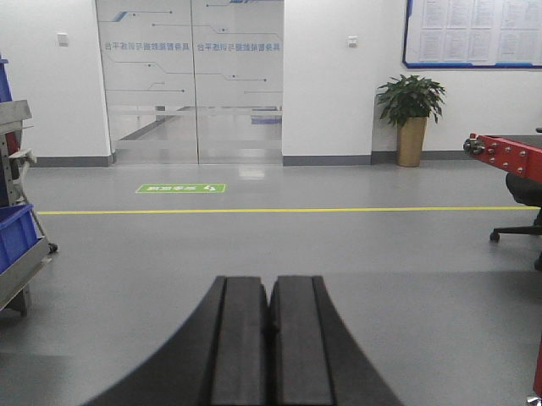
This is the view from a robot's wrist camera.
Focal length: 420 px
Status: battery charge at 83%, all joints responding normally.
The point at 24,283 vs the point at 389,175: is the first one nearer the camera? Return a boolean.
true
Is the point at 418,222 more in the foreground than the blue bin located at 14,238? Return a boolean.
false
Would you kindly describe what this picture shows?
A wide indoor space with a grey floor, pale walls, glass panels, a potted plant and some equipment at the sides, seen from behind a dark gripper.
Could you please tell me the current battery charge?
83%
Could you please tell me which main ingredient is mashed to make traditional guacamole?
Avocado
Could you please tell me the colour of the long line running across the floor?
Yellow
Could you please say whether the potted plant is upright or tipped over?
Upright
